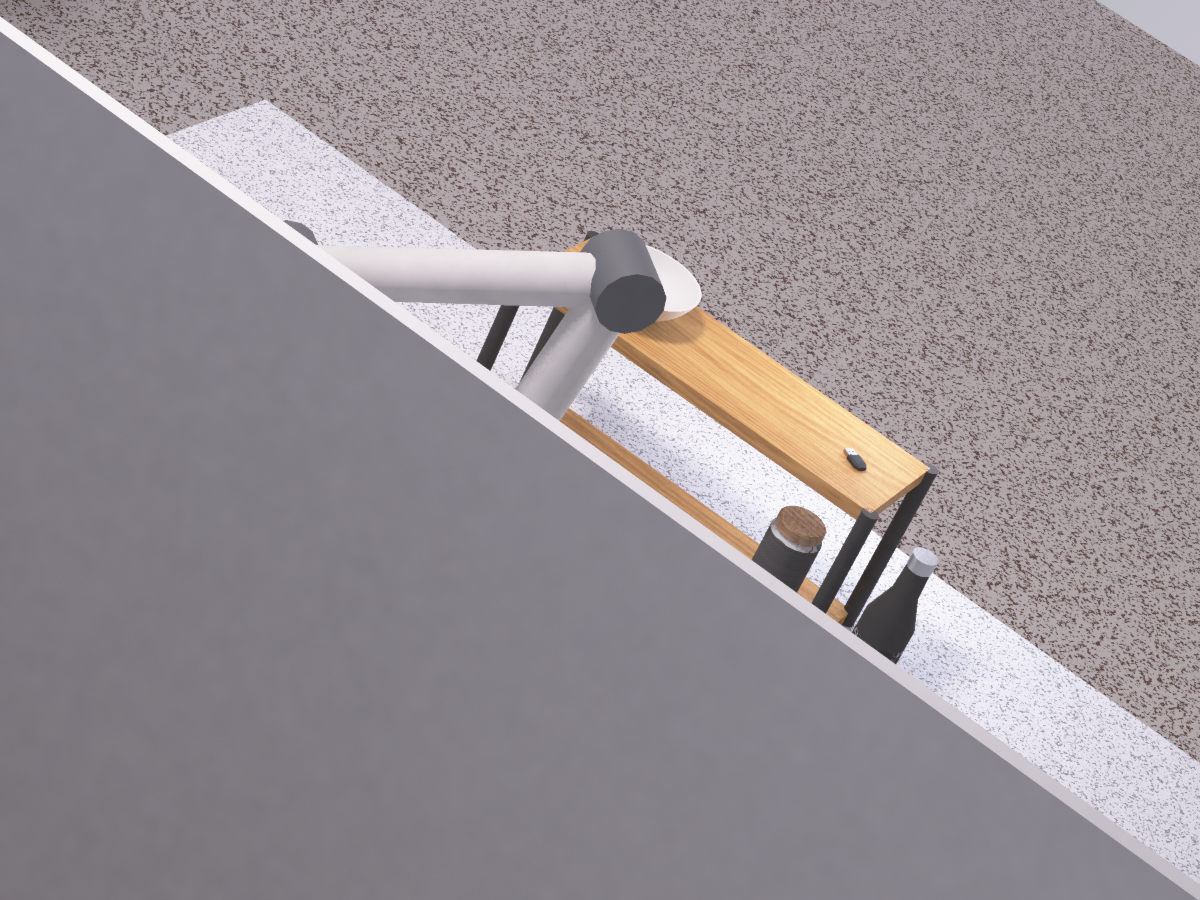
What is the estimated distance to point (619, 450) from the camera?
3758mm

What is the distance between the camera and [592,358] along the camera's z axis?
3413 mm

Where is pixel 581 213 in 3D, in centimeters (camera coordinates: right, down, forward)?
(-3.5, -44.4, 588.2)

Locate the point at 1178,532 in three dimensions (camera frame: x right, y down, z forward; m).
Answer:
(1.068, 0.152, 5.780)

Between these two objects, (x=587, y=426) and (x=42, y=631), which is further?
(x=587, y=426)

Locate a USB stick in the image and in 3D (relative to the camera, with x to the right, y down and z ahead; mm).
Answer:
(855, 459), at (285, 11, 3499)

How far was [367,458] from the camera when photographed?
282.0cm

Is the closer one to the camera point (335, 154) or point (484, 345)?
point (484, 345)

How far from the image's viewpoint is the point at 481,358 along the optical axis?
3626mm

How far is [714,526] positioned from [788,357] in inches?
81.44

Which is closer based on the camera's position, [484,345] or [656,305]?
[656,305]

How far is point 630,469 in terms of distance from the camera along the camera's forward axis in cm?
373.4

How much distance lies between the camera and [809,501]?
386.4cm

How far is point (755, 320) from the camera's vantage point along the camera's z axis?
228.71 inches

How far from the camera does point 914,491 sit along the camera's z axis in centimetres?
356.9

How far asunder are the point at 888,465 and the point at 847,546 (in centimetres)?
13.0

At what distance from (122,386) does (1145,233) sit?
13.684 ft

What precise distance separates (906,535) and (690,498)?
5.681ft
